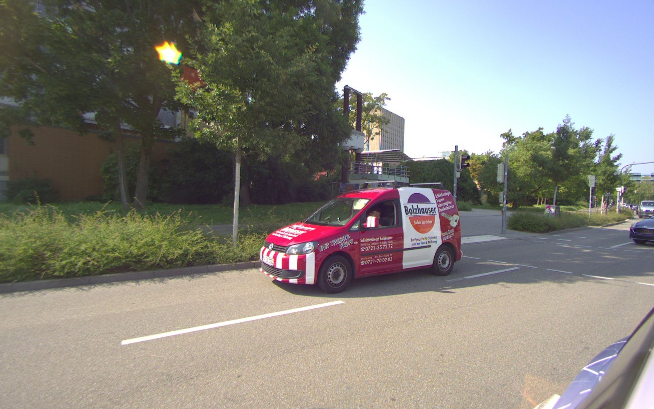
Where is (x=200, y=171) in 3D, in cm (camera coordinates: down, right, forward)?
(-214, -921, 2558)

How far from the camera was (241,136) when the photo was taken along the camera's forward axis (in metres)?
8.18

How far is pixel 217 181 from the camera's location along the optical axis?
84.3 feet

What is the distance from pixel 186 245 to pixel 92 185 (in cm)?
1982

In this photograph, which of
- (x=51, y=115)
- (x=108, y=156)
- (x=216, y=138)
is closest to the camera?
(x=216, y=138)

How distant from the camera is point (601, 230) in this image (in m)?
18.3

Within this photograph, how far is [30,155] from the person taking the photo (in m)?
19.7

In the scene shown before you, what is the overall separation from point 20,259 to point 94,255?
1.05 metres

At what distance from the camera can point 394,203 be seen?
6.91 m

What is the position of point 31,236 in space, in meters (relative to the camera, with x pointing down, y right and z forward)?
(0.62, -5.32, 6.18)

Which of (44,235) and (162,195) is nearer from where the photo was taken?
(44,235)

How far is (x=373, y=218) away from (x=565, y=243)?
10236 millimetres

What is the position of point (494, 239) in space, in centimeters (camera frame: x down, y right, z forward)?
(146, 662, 1305)

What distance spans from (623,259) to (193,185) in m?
23.9

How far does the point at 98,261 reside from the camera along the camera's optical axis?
611cm

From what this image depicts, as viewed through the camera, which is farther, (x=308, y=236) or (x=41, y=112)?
(x=41, y=112)

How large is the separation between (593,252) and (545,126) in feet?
149

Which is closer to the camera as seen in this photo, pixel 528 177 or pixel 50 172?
pixel 50 172

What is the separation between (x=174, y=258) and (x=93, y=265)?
1357 mm

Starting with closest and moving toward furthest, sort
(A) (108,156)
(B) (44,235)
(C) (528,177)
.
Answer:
(B) (44,235), (A) (108,156), (C) (528,177)

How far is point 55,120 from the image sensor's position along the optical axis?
38.6 ft

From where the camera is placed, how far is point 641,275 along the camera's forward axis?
6.96 meters

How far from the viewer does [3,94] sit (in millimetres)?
10891
